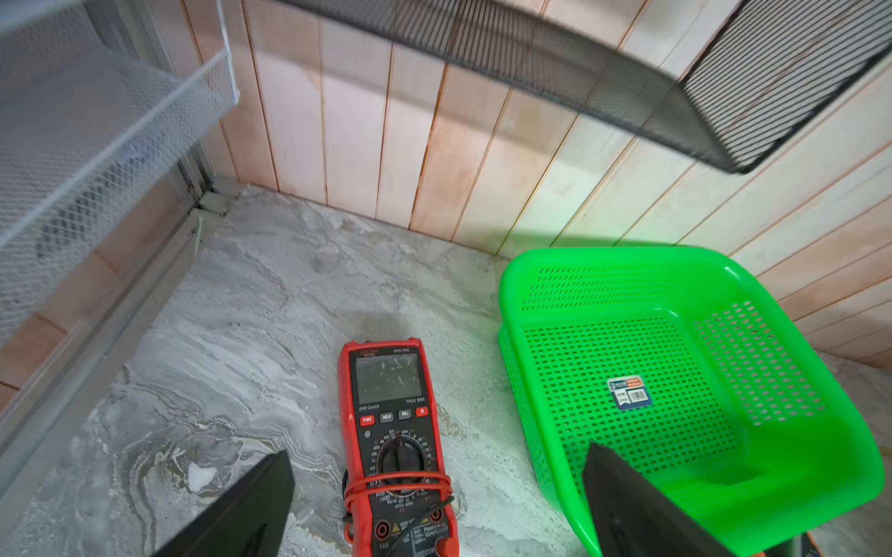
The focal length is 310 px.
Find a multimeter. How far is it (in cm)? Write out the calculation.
Pixel: (397, 490)
Edges: (346, 451), (440, 447)
Size in pixels = √((440 − 346)² + (451 − 447)²) = 94 px
Real size ≈ 7.4 cm
Distance = focal length × real size / size in pixels = 310 × 7.4 / 94 = 24.4 cm
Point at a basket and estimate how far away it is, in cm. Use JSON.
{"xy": [748, 437], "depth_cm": 37.5}
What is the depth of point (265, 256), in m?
0.36
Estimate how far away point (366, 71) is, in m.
0.30
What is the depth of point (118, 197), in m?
0.21
